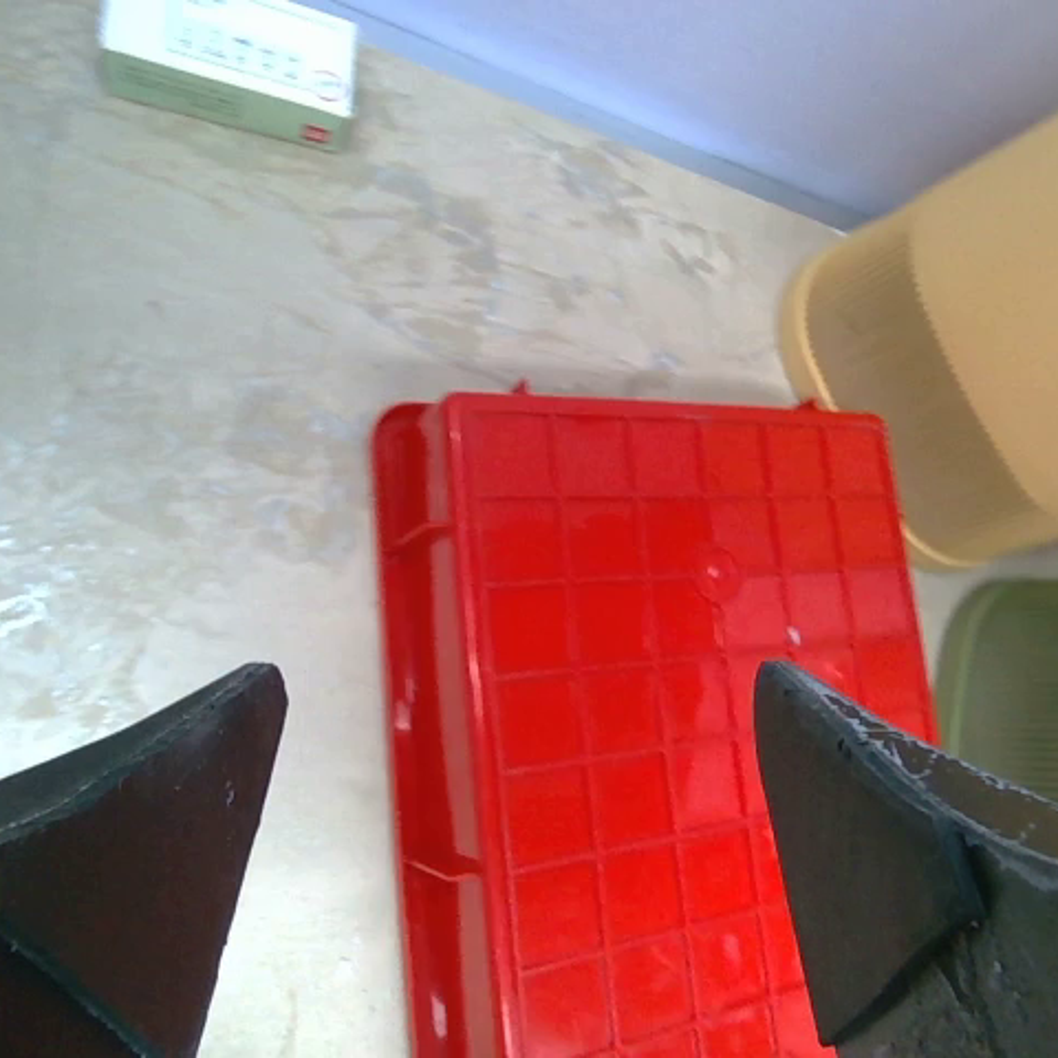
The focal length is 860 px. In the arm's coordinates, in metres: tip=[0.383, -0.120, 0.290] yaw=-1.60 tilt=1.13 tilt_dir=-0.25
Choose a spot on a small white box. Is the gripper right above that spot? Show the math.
Small white box: pixel (225, 60)
Where the gripper would land: (288, 730)
Error right in the picture ≈ -0.059 m
Error up in the picture ≈ 0.306 m
Picture right, in the arm's axes = (cos(yaw), sin(yaw)) = (cos(-1.60), sin(-1.60)) = (-0.029, -1.000)
Picture up, in the arm's axes = (-sin(yaw), cos(yaw)) = (1.000, -0.029)
Move = error right · picture right + error up · picture up = -0.059 · (-0.029, -1.000) + 0.306 · (1.000, -0.029) = (0.308, 0.050) m
Target = tip + move = (0.383, -0.120) + (0.308, 0.050) = (0.691, -0.070) m
Distance to move = √(0.308² + 0.050²) = 0.312 m
Lined up (within 0.02 m)? 0.312 ≥ 0.02, so no
